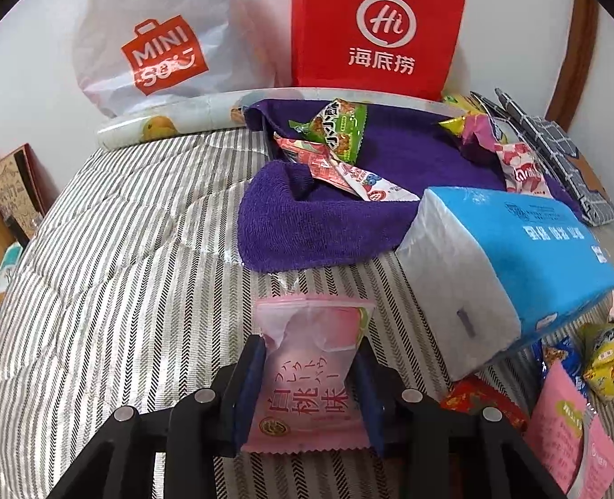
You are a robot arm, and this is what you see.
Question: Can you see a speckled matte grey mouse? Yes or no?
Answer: No

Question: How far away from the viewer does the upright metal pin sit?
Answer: No upright metal pin in view

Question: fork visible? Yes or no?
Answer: No

Question: How far is the blue tissue pack at <513, 253> from where the picture was taken?
Answer: 9 centimeters

Question: Estimate the distance between the camera and the striped bedcover at <132, 276>.
Answer: 15 centimeters

Question: What's the distance from my viewpoint to the pink peach-flavour snack packet?
Answer: 9 centimeters

Question: Find a purple towel. Give the pixel, then the depth in cm.
Answer: <335, 222>, 14 centimeters

Question: Does the gap between the lens and pixel <128, 164> exceed 58 centimeters? Yes or no?
Answer: No

